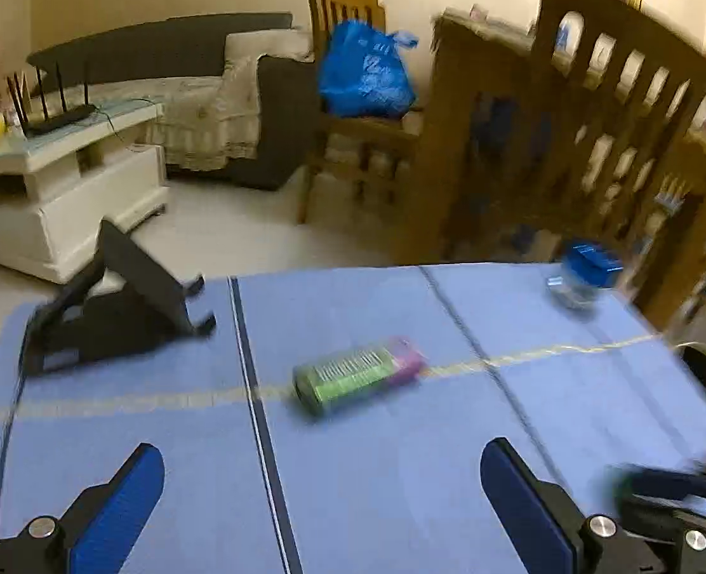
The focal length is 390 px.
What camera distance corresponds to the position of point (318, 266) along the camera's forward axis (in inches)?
46.32

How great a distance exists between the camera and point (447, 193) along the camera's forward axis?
2.739ft

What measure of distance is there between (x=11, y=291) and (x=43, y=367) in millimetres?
1095

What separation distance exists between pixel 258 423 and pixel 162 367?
0.249 ft

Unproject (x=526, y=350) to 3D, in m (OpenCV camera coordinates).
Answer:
(0.141, 0.048, 0.290)

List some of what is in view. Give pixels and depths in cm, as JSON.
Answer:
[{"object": "blue-lidded jar", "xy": [581, 277], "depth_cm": 34.8}, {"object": "white coffee table", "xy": [51, 185], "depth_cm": 83.0}, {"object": "black folding stand", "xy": [115, 312], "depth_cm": 24.6}]

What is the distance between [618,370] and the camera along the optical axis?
295 mm

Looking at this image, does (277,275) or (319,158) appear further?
(319,158)

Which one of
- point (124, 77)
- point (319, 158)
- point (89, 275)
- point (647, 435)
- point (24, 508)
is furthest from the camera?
point (124, 77)

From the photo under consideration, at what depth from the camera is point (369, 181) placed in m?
1.197

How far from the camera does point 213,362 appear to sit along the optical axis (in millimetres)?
235

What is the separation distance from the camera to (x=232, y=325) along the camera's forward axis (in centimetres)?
26.5

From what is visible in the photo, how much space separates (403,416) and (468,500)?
6.5 cm

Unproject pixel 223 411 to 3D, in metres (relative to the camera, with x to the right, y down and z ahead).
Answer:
(-0.074, 0.071, 0.206)

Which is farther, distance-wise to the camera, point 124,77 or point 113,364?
point 124,77

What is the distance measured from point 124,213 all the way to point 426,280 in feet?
3.817

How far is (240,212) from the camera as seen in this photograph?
139.7 centimetres

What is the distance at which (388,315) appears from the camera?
0.981 feet
